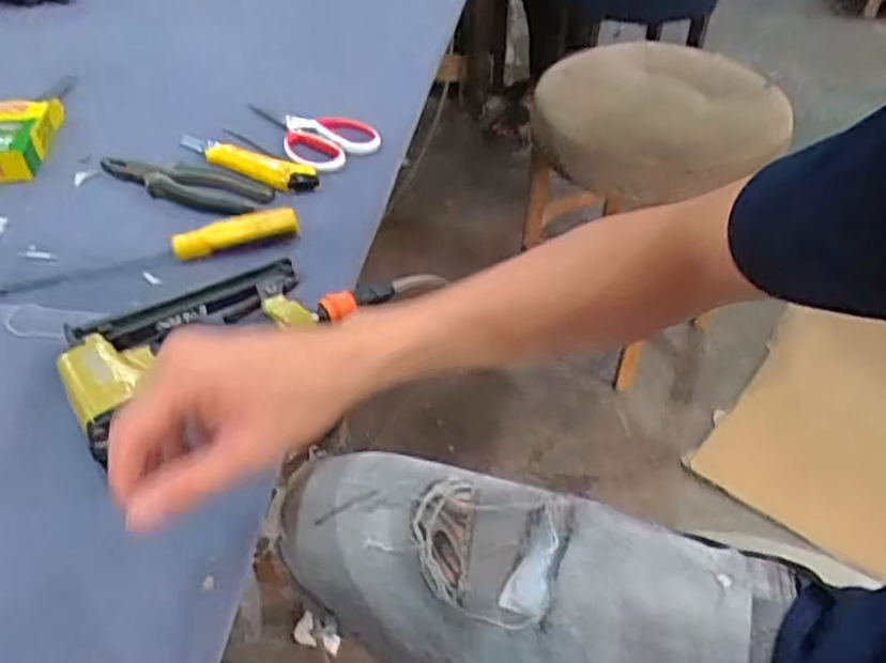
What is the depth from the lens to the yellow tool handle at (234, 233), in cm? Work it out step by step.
Edge pixels: (171, 249), (297, 217)
Real size across the line of sight: about 12.1 cm
Size in the image = sqrt((297 - 171)^2 + (249 - 217)^2) = 130 px
Focal length: about 730 px
Depth = focal length * real size / size in the image = 730 * 12.1 / 130 = 67.9 cm
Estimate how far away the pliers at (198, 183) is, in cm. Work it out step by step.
Edge pixels: (100, 165), (273, 199)
Real size across the line of sight: about 17.9 cm
Size in the image = sqrt((273 - 100)^2 + (199 - 165)^2) = 176 px
Depth = focal length * real size / size in the image = 730 * 17.9 / 176 = 74.2 cm
